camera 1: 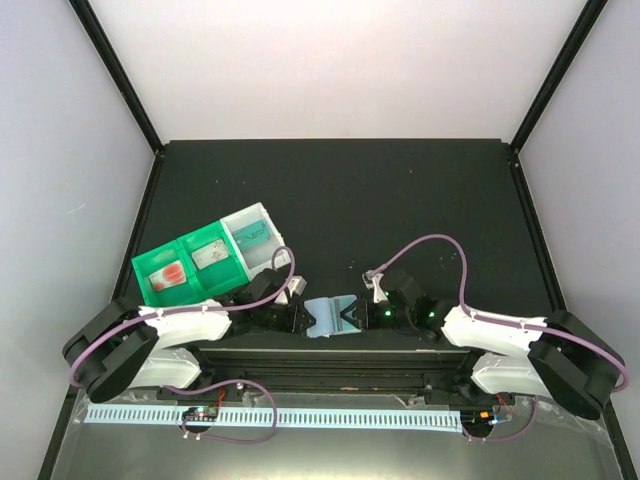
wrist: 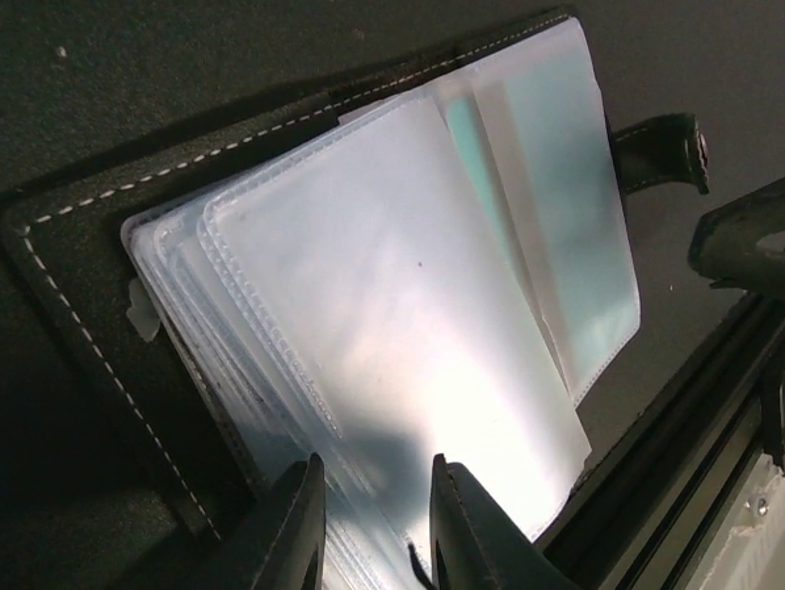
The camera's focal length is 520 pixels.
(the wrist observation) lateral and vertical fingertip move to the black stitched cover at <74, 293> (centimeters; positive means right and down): [-4.6, -4.0]
